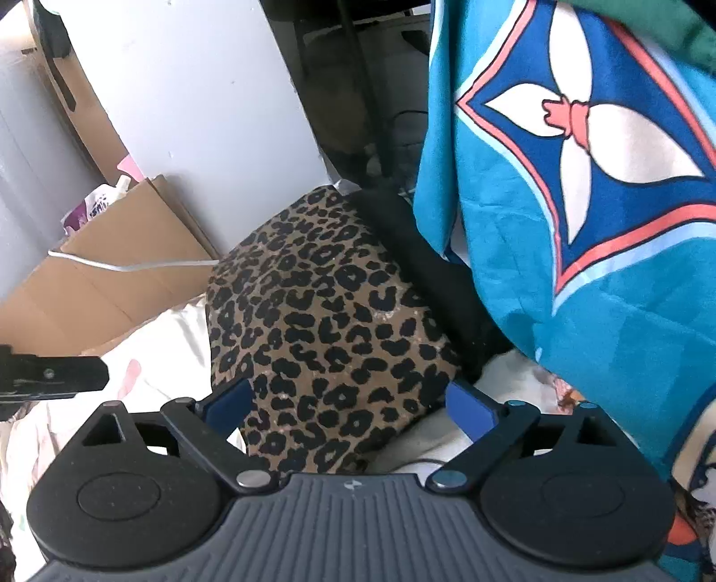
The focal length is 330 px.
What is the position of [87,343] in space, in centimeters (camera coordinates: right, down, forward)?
(-57.7, 8.4, 53.5)

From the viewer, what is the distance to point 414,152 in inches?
22.57

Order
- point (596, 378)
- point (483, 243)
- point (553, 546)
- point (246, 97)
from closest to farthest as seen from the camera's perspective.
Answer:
1. point (553, 546)
2. point (596, 378)
3. point (483, 243)
4. point (246, 97)

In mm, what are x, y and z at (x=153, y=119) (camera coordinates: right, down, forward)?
(-260, -237, 316)

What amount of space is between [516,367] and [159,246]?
18.88 inches

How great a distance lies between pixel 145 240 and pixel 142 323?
19.6cm

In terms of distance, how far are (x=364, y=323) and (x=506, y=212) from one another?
0.149 m

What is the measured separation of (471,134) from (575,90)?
4.36 inches

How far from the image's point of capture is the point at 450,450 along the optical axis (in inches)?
9.58

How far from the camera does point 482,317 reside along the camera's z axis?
286 millimetres

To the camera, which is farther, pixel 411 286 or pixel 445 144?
pixel 411 286

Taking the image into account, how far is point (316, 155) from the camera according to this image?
0.422 m

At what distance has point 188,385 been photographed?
0.371 metres

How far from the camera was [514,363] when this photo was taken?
28.0cm

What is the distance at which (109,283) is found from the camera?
1.469 ft

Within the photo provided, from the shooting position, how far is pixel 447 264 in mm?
329

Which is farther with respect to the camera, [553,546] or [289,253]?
[289,253]

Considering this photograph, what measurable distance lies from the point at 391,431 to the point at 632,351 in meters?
0.174

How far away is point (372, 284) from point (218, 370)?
0.544 ft

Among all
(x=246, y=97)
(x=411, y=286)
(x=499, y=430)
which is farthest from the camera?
(x=246, y=97)

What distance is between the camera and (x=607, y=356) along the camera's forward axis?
149mm

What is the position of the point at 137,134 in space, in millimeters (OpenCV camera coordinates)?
(-286, -223, 319)

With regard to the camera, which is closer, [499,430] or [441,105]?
[499,430]
